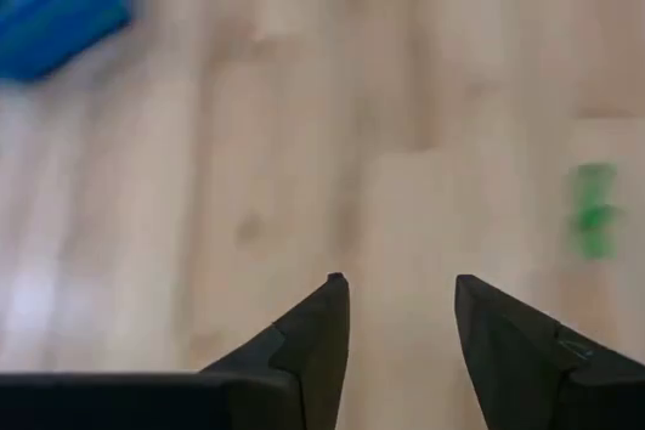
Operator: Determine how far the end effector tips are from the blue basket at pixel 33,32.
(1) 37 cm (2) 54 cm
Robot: (1) 37 cm
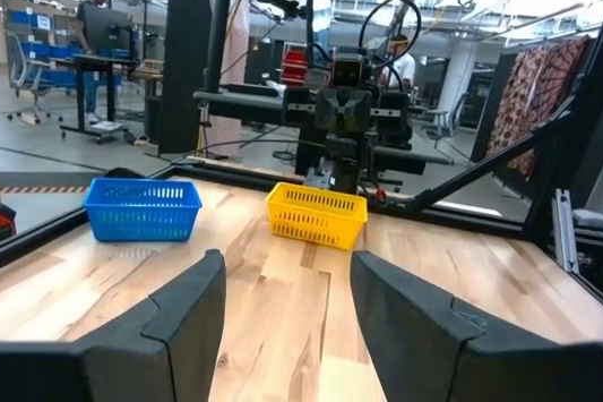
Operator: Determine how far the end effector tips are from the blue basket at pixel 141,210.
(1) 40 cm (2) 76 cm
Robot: (1) 40 cm
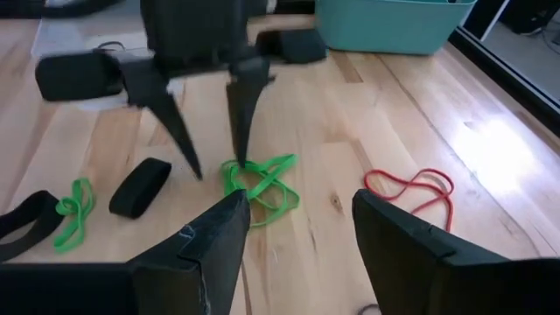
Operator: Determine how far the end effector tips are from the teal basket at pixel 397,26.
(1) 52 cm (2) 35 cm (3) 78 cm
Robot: (2) 35 cm
